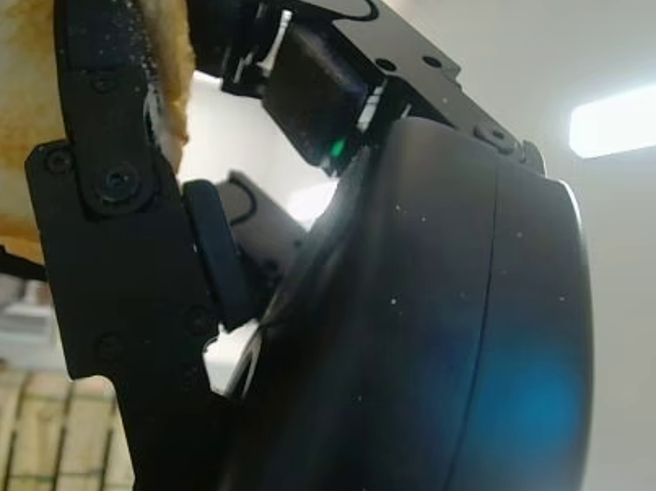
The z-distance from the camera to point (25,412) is 236 cm.
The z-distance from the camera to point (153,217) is 7 cm.
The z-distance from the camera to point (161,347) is 7 cm.
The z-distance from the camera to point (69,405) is 249 cm.
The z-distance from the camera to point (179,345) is 7 cm.
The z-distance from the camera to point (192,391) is 7 cm.
